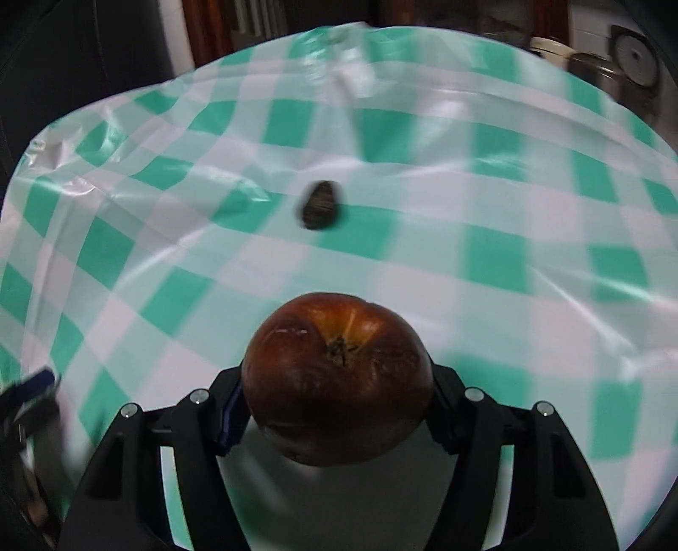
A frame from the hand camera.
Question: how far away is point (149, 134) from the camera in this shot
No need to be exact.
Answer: 9 inches.

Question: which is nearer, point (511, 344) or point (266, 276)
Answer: Point (511, 344).

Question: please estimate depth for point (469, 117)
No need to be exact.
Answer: 8 inches.

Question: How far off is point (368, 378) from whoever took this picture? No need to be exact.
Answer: 3 inches.

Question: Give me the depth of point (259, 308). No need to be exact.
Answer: 7 inches.

